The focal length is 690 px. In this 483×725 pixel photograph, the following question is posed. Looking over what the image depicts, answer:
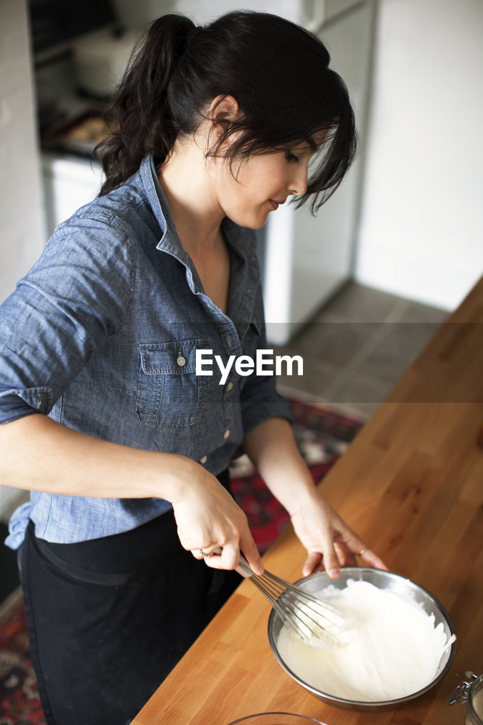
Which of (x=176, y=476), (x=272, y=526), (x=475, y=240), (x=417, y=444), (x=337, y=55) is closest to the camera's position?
(x=176, y=476)

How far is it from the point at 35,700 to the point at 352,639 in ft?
3.34

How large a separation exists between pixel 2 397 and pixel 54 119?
2137 mm

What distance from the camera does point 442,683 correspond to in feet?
2.59

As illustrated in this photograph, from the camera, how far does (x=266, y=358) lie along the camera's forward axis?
1.08 m

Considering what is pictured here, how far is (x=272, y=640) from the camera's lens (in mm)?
779

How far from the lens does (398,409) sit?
4.07 ft

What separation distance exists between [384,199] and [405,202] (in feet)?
0.31

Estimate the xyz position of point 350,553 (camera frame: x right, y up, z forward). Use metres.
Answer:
(0.15, -0.26, 0.96)

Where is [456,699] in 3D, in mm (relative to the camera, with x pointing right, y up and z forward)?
(236, -370, 762)

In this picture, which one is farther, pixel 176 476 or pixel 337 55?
pixel 337 55

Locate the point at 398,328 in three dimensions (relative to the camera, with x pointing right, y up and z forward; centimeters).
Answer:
(67, 15, 297)

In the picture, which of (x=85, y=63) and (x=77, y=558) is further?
(x=85, y=63)

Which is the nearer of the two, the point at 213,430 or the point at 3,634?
the point at 213,430

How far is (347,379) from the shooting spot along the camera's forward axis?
8.71ft

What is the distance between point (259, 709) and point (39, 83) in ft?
7.80

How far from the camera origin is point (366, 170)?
3.04 metres

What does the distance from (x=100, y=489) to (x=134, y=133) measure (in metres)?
0.45

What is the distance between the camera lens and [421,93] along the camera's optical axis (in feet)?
9.21

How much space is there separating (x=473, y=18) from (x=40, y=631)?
8.63ft

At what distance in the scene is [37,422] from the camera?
2.13ft

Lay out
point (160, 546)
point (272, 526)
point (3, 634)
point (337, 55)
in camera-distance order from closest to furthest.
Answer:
point (160, 546)
point (3, 634)
point (272, 526)
point (337, 55)

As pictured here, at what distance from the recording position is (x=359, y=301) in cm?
314
